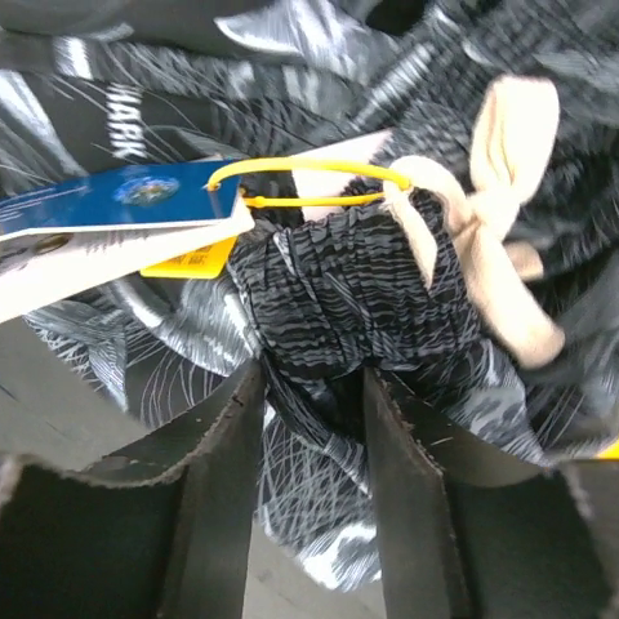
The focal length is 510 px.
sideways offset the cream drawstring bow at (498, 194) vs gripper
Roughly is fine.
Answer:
My estimate is 4 cm right.
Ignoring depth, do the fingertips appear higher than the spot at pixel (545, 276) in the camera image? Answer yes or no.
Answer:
No.
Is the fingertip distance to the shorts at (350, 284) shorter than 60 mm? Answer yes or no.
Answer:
Yes.
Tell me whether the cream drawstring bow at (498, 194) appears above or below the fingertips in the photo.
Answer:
In the photo, the cream drawstring bow at (498, 194) is above the fingertips.
